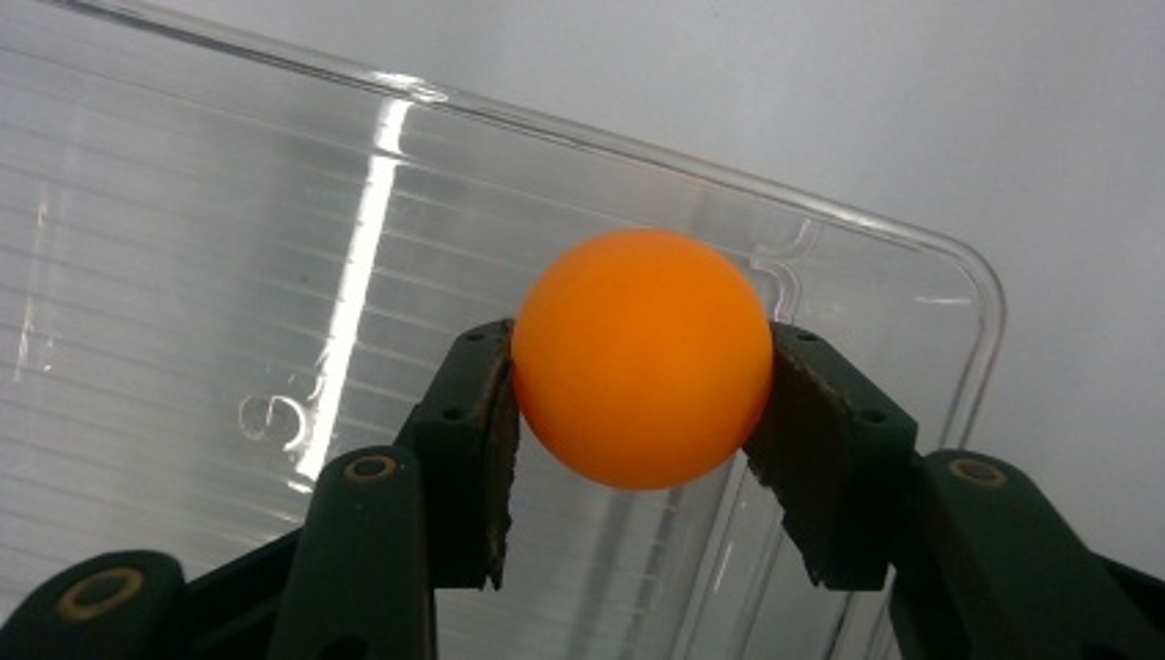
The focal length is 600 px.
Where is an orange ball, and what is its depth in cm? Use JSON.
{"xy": [633, 391], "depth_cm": 7.0}
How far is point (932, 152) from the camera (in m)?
0.155
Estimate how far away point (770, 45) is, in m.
0.152
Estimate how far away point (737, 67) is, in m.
0.153
